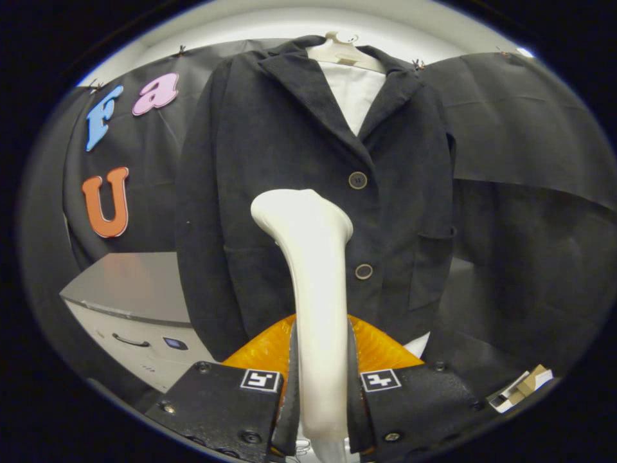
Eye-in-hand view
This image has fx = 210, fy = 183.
Q: Can you tell if the white shirt @ (355, 97) is closer to the camera than pixel (480, 287)?
A: Yes.
Q: In this photo, does the dark jacket @ (287, 160) lie less than 90mm from the point the shot was taken from?
A: No.
Q: From the camera, how far is pixel (283, 99)?
A: About 192mm.
Q: Judging from the image, how far is the dark jacket @ (287, 160) from the white shirt @ (355, 97)?
A: About 149mm.
Q: How far is pixel (265, 94) from where the picture was taken?
A: Roughly 187mm from the viewpoint.
Q: How far back from pixel (432, 233) is pixel (447, 103) along the optical axis?
A: Something like 313mm.
Q: What's the extra depth of pixel (220, 332) beyond pixel (209, 128)?
A: It's 30mm deeper.
